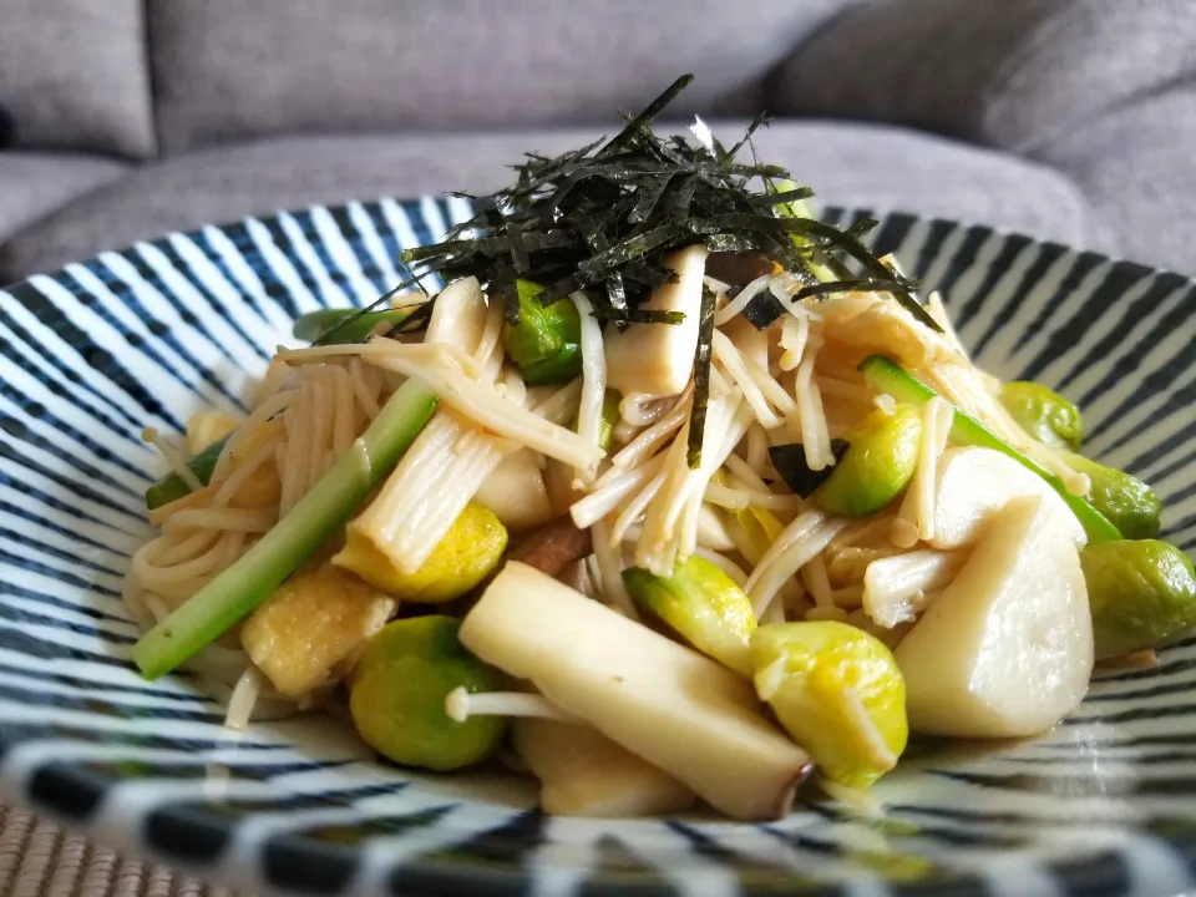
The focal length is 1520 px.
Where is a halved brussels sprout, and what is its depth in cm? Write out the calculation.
Location: (420, 695)
Edges: (383, 627), (464, 765)
Size in pixels = sqrt((464 - 383)**2 + (765 - 627)**2) = 160 px
Actual size ~ 2.3 cm
Depth = focal length * actual size / size in pixels = 1520 * 2.3 / 160 = 21.8 cm
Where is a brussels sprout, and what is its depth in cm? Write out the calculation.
Location: (440, 566)
Edges: (334, 563), (506, 546)
Size in pixels = sqrt((506 - 334)**2 + (563 - 546)**2) = 173 px
Actual size ~ 2.6 cm
Depth = focal length * actual size / size in pixels = 1520 * 2.6 / 173 = 22.8 cm
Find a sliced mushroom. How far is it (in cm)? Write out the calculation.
Location: (638, 692)
Edges: (484, 594), (792, 789)
Size in pixels = sqrt((792 - 484)**2 + (789 - 594)**2) = 365 px
Actual size ~ 5.1 cm
Depth = focal length * actual size / size in pixels = 1520 * 5.1 / 365 = 21.2 cm
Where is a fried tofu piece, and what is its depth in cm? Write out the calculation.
Location: (314, 628)
Edges: (257, 664), (378, 589)
Size in pixels = sqrt((378 - 257)**2 + (664 - 589)**2) = 142 px
Actual size ~ 2.1 cm
Depth = focal length * actual size / size in pixels = 1520 * 2.1 / 142 = 22.5 cm
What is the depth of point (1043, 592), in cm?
23.5
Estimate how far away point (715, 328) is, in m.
0.26
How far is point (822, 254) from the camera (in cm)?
27.3
